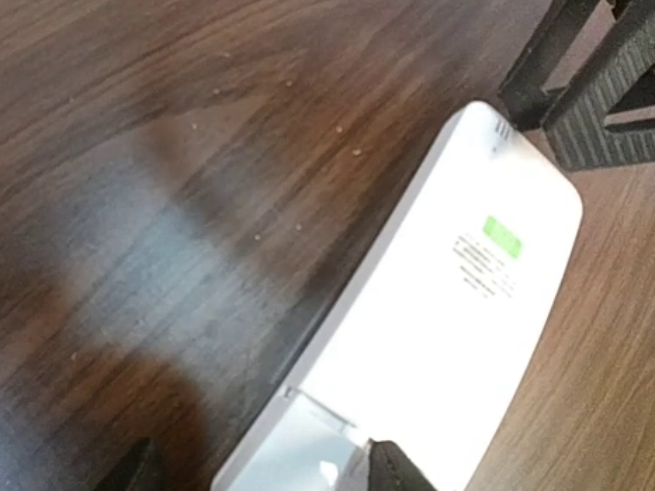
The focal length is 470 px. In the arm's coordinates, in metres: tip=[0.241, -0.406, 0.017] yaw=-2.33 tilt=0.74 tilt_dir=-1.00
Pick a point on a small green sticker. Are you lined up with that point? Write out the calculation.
Small green sticker: pixel (494, 228)
Going straight down, the gripper lands at: (265, 463)
Gap right in the picture ≈ 0.063 m
Gap up in the picture ≈ 0.056 m
Picture right, in the arm's axes = (cos(yaw), sin(yaw)) = (cos(-2.33), sin(-2.33)) = (-0.688, -0.725)
Picture up, in the arm's axes = (-sin(yaw), cos(yaw)) = (0.725, -0.688)
Move = gap right × picture right + gap up × picture up = 0.063 × (-0.688, -0.725) + 0.056 × (0.725, -0.688) = (-0.003, -0.084) m
Goal = tip + move = (0.241, -0.406) + (-0.003, -0.084) = (0.238, -0.490) m
Distance to move = √((-0.003)² + (-0.084)²) = 0.084 m
Lined up (within 0.02 m)? 0.084 ≥ 0.02, so no
